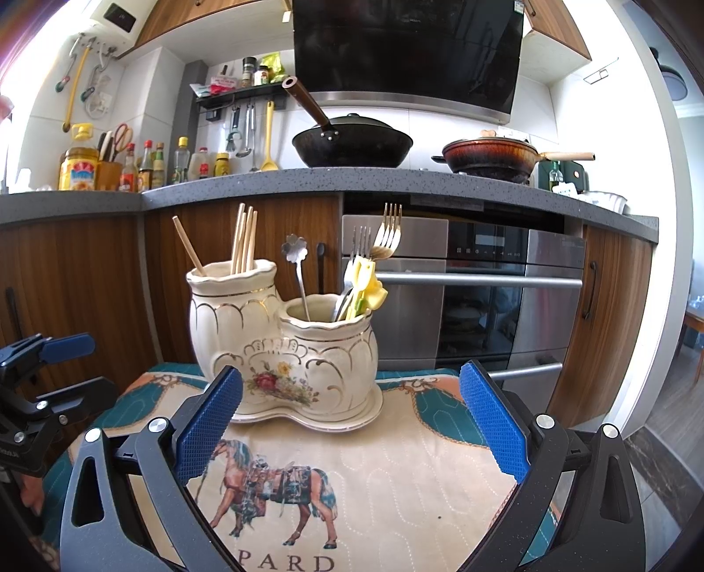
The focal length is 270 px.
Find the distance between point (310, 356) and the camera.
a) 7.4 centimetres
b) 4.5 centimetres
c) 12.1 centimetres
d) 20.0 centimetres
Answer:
d
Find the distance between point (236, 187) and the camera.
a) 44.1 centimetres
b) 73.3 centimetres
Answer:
a
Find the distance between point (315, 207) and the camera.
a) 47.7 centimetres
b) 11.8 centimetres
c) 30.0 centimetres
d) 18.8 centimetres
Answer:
a
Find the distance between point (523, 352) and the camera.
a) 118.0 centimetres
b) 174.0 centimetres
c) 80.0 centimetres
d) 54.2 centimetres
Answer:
d
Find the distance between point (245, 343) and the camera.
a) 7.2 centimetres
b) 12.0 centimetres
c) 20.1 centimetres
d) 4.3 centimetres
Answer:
c
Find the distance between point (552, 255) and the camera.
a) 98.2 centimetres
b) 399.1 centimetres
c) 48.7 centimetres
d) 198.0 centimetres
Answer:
c
